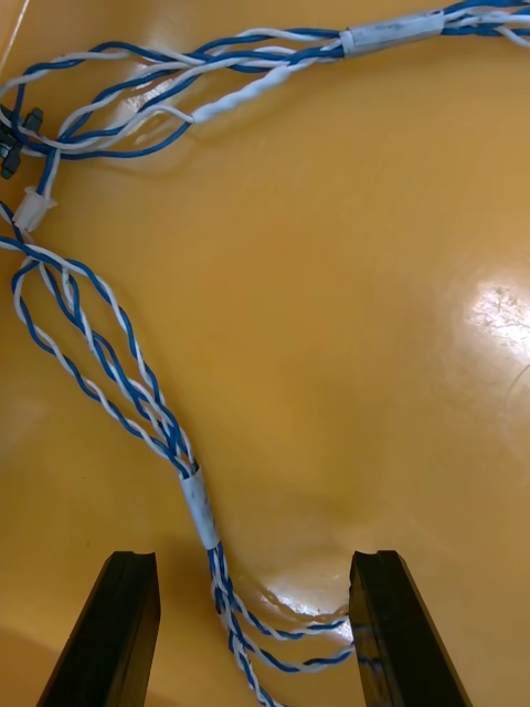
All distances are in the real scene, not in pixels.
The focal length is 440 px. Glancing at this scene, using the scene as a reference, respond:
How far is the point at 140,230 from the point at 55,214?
0.019 meters

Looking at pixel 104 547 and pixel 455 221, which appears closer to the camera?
pixel 455 221

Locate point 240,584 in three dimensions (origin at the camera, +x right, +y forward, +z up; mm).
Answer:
(-4, 119, -64)

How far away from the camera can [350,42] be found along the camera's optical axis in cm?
8.2

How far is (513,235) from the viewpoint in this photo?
0.096 m

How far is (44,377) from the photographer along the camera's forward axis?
105mm

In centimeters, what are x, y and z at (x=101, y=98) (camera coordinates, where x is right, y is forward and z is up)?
(-3.2, 8.9, 5.2)

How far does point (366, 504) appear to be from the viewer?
112 mm

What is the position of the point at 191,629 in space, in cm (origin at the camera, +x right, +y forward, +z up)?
(-1.8, 12.3, -7.9)

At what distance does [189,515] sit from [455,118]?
11.2 cm

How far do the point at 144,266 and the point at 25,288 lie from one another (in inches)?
1.12

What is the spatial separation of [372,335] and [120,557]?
77 millimetres

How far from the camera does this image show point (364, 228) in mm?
96

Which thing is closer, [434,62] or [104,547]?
[434,62]

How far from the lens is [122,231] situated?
0.319 feet

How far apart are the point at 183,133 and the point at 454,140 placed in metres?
0.058

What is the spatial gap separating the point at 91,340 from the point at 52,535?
0.190 feet

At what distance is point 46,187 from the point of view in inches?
3.62

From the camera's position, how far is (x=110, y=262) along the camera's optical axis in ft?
0.324

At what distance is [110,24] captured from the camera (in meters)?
0.087
